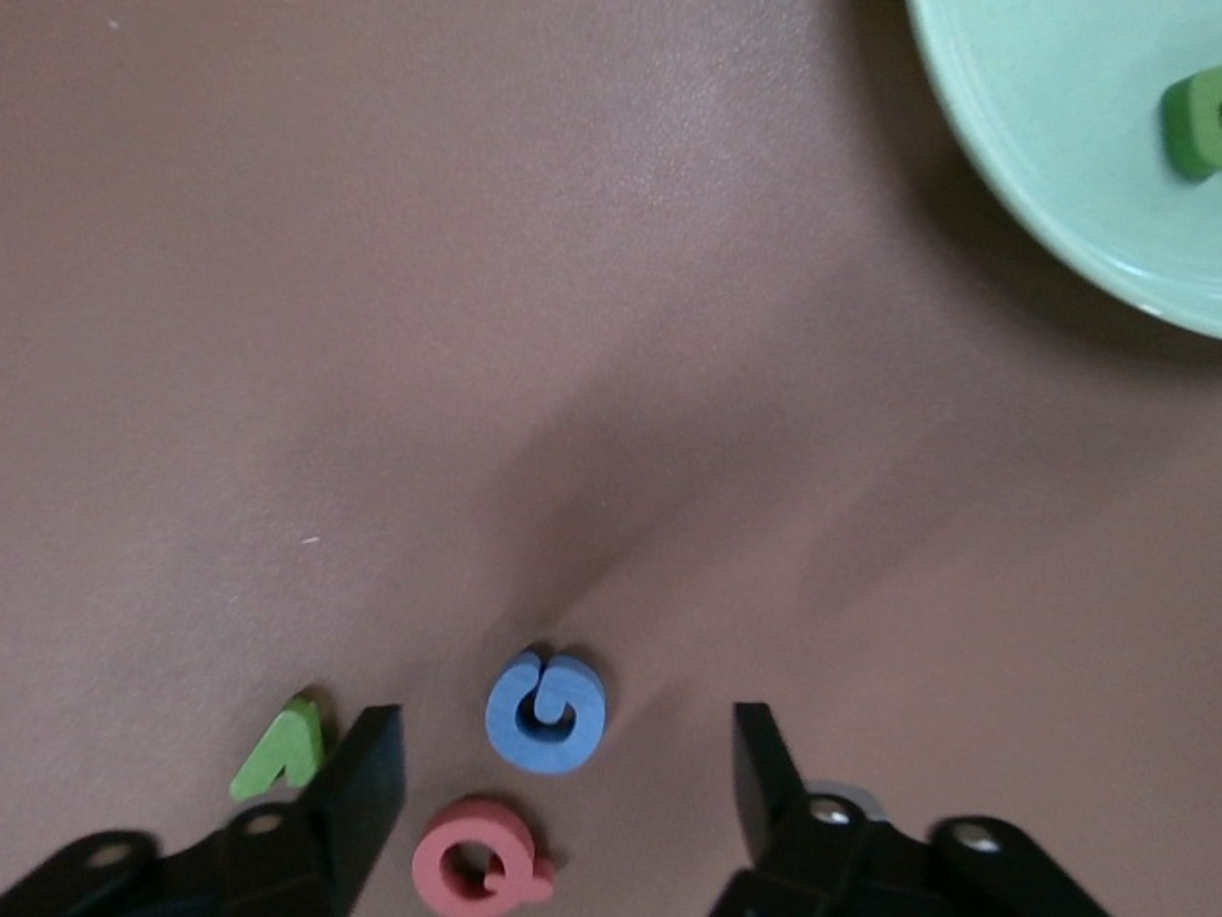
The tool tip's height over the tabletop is 35 millimeters.
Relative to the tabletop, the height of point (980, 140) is 28 millimeters.
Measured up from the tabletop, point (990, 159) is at 28 millimeters.
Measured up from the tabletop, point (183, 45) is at 0 millimeters.
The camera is 186 millimeters above the tabletop.
